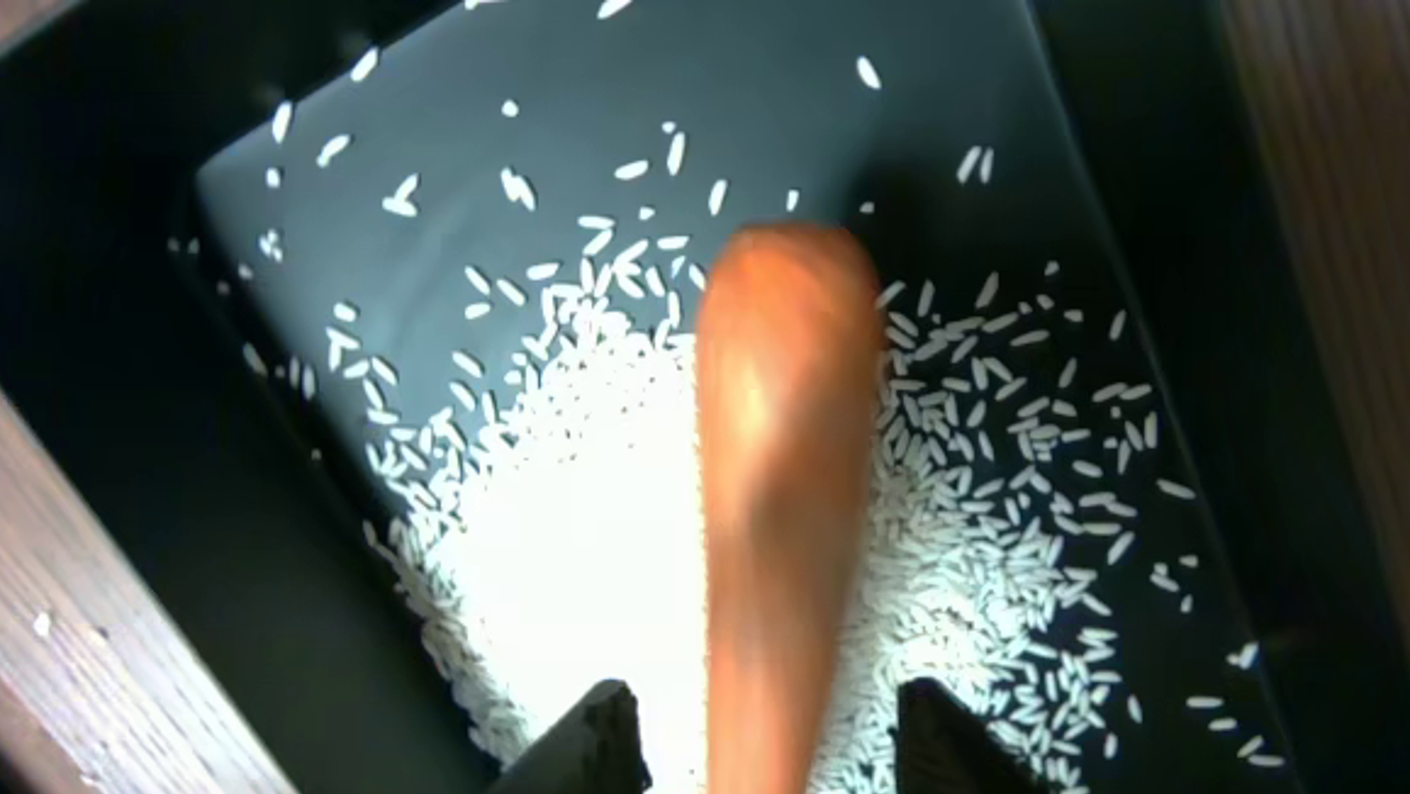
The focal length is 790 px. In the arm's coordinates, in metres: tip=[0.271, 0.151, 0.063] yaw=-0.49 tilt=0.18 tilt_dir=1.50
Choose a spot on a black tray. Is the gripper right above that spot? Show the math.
Black tray: pixel (144, 81)
Where the gripper would land: (780, 508)
Gap right in the picture: about -0.108 m
Gap up in the picture: about 0.079 m
Picture right, in the arm's axes = (cos(yaw), sin(yaw)) = (cos(-0.49), sin(-0.49)) = (0.882, -0.471)
Picture up, in the arm's axes = (-sin(yaw), cos(yaw)) = (0.471, 0.882)
Move = gap right * picture right + gap up * picture up = -0.108 * (0.882, -0.471) + 0.079 * (0.471, 0.882) = (-0.058, 0.121) m
Goal = tip + move = (0.271, 0.151) + (-0.058, 0.121) = (0.213, 0.272) m
Length of the move = sqrt((-0.058)^2 + 0.121^2) = 0.134 m
Lined up (within 0.02 m)? 0.134 >= 0.02, so no
